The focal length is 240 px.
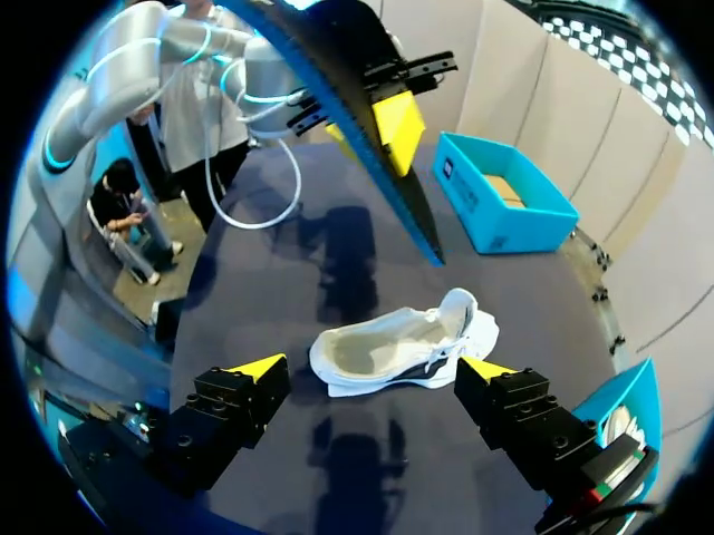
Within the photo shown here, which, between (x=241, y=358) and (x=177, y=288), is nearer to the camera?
(x=241, y=358)

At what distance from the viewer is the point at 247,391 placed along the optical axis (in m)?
0.065

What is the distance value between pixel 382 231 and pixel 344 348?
28.6cm

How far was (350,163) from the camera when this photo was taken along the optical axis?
0.685 m

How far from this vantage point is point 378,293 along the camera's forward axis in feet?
1.373

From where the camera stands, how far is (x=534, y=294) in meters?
0.439

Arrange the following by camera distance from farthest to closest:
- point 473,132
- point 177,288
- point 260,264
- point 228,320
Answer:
point 473,132
point 177,288
point 260,264
point 228,320

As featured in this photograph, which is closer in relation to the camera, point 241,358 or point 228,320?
point 241,358

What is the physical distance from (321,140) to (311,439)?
201.2 centimetres

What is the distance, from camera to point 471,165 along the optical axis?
1.539 ft

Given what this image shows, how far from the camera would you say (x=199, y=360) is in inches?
12.16

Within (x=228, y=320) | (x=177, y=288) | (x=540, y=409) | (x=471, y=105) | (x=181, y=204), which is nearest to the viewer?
(x=540, y=409)

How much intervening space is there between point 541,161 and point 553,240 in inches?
76.59

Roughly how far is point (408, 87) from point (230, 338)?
1.398 ft

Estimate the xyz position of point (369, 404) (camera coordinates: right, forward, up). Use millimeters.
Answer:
(-5, 307, -190)

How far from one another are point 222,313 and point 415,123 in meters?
0.429

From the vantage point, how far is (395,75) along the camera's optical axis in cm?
11.4

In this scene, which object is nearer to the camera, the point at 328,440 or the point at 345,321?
the point at 328,440

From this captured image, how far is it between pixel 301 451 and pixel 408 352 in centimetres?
21.6

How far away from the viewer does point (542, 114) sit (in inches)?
51.99

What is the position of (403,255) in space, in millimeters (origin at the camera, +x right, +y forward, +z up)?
(61, 474, 38)

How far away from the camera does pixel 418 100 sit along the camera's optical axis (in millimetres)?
1371

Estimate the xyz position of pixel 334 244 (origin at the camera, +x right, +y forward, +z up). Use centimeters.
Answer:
(-8.0, 48.0, 6.1)
